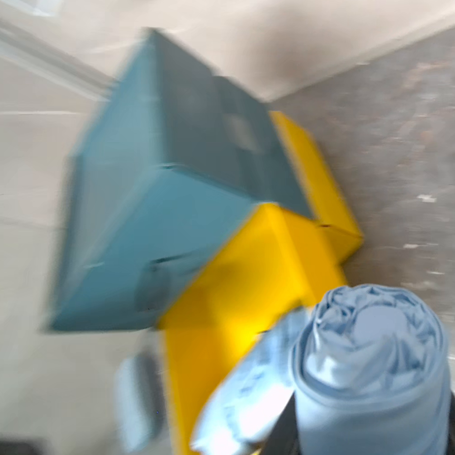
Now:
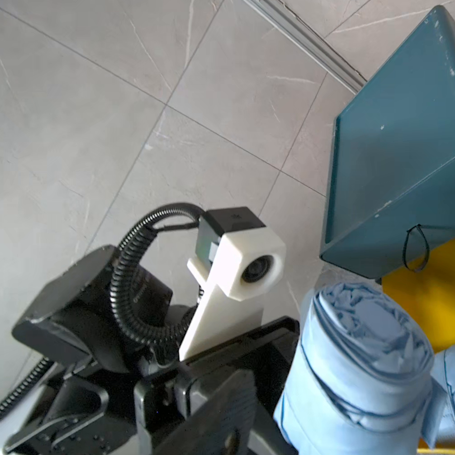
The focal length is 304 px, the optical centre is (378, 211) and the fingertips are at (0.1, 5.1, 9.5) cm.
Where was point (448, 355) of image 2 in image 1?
[230, 377]
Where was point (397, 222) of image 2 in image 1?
[125, 265]
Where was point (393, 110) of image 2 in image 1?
[116, 143]
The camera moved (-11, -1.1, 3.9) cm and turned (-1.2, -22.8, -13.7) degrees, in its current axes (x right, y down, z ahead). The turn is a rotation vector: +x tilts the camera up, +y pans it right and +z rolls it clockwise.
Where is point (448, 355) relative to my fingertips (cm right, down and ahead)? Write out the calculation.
In image 1: (230, 377)
Lens distortion: small
With the camera's turn undone = (230, 377) rotated by (1.2, 22.8, 13.7) degrees = (332, 329)
Shift in x = 332 - 448 = -116 px
Pixels from centre = 332 - 378 = -46 px
Depth = (focal length * move right - pixels from centre * move ahead) / shift = (304 * (-11) - (-46) * 3.9) / (-116) = (-3344 - (-179.4)) / (-116) = -3164.6 / (-116) = 27.3 cm
Right of the camera ≈ 6.3 cm
Down from the camera ≈ 12.1 cm
From the fingertips = (right, down, depth) - fingertips = (6.3, 12.1, 27.3) - (0.1, 5.1, 9.5) = (6.2, 7.0, 17.8) cm
Between the fingers? no
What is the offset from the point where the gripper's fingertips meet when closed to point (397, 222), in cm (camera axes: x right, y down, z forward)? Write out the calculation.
In image 1: (125, 265)
Lens distortion: small
With the camera's turn undone = (125, 265) rotated by (1.2, 22.8, 13.7) degrees = (281, 212)
Shift in x = 281 - 397 = -116 px
Pixels from centre = 281 - 378 = -97 px
Depth = (focal length * move right - pixels from centre * move ahead) / shift = (304 * (-11) - (-97) * 3.9) / (-116) = (-3344 - (-378.3)) / (-116) = -2965.7 / (-116) = 25.6 cm
Right of the camera = (x - centre x) * depth / focal length = (397 - 378) * 25.6 / 304 = 1.6 cm
Down from the camera = (y - centre y) * depth / focal length = (222 - 211) * 25.6 / 304 = 0.9 cm
From the fingertips = (right, down, depth) - fingertips = (1.6, 0.9, 25.6) - (0.1, 5.1, 9.5) = (1.5, -4.2, 16.1) cm
Between the fingers? no
